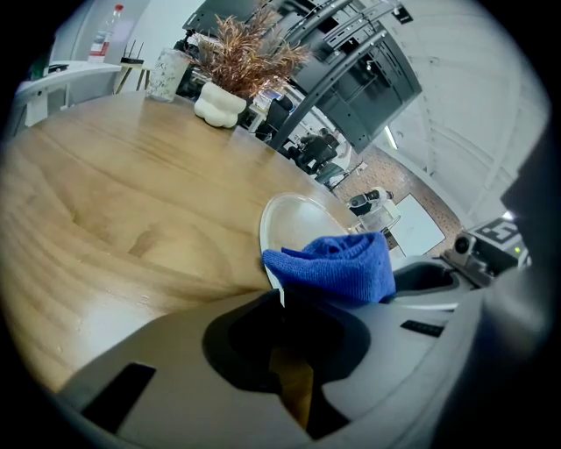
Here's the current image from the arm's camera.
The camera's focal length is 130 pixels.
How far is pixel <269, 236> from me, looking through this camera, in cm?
14.6 centimetres
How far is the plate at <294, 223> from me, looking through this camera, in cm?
19.0 centimetres
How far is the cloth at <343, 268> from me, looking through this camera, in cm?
6.7 centimetres
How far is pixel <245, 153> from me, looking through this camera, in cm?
25.0 centimetres
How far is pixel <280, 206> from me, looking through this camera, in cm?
19.0 centimetres
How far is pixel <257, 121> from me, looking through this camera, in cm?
168.4 centimetres
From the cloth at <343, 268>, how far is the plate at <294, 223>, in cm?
12.6 centimetres
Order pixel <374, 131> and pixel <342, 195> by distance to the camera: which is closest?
pixel <374, 131>
